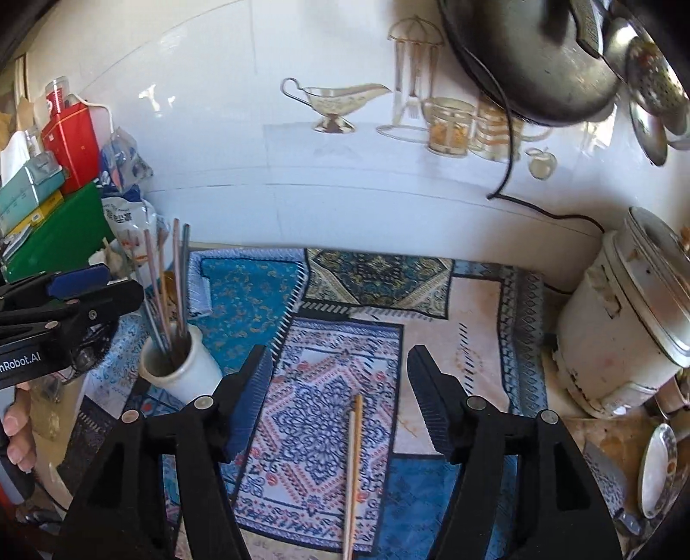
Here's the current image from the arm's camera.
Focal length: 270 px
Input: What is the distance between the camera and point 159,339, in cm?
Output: 27.9 cm.
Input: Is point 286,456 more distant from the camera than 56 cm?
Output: No.
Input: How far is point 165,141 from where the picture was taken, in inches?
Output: 13.0 in.
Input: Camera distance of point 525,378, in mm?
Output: 314 mm.
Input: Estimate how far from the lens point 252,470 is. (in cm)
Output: 25.1 cm.
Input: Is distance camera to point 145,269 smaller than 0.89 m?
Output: Yes.
